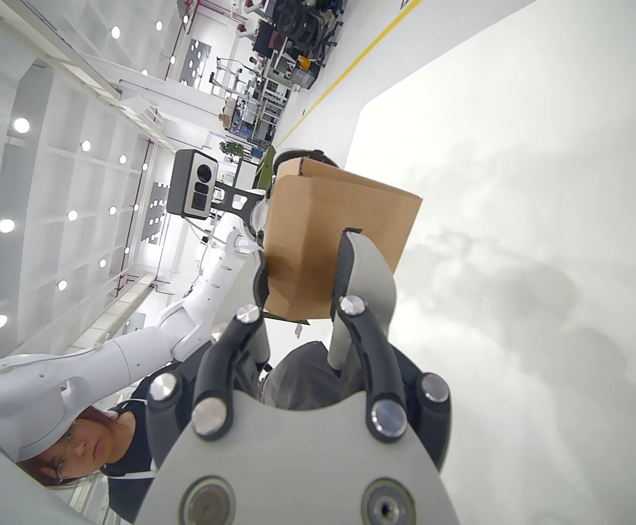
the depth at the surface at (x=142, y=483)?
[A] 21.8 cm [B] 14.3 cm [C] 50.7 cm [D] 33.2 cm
[C] 50.7 cm
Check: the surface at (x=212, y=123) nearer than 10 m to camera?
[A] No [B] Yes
[B] Yes
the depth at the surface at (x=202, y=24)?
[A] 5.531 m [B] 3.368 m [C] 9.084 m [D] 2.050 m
[A] 5.531 m
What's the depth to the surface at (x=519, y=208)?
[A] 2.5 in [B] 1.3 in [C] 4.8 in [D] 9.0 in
[D] 9.0 in
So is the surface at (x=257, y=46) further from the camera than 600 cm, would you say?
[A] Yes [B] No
[B] No
